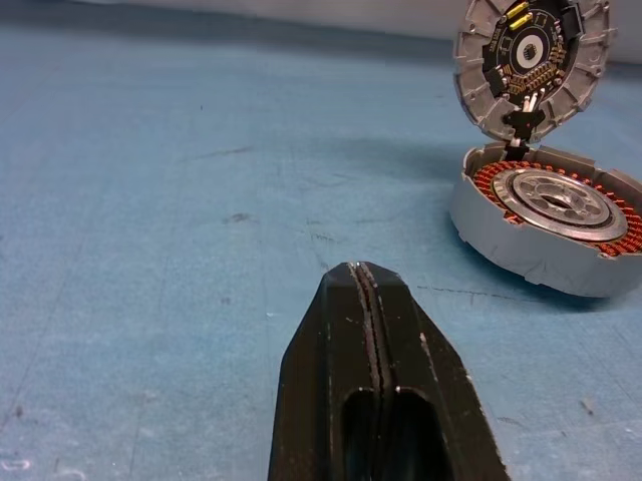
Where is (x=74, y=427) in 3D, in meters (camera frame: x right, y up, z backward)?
(-0.069, -0.052, -0.110)

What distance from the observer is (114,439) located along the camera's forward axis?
10.9cm

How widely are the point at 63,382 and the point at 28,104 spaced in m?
0.233

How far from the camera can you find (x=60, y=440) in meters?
0.107

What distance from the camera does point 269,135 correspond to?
0.265 m

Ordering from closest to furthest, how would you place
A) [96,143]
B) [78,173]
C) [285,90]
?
1. [78,173]
2. [96,143]
3. [285,90]

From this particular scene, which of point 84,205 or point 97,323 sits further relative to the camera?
point 84,205

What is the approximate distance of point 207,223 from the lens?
0.185 m

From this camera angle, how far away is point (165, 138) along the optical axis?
24.7 centimetres

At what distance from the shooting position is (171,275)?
158mm

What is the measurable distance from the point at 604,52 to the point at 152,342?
25.6 centimetres

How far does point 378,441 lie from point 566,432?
9.6cm

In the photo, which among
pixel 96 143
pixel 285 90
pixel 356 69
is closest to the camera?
pixel 96 143

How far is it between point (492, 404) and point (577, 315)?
0.066m

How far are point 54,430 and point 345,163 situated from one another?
0.633 ft

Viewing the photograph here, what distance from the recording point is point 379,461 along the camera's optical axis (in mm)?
65

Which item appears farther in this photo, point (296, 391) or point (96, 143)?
point (96, 143)

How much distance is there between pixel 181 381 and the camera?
12.4 centimetres

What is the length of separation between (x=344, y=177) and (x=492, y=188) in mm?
82

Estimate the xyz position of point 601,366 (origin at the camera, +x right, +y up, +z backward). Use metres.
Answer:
(0.105, -0.046, -0.146)

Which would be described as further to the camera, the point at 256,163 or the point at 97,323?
the point at 256,163

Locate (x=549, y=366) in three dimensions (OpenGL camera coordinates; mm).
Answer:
(84, -45, -143)

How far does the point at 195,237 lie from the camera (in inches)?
6.95
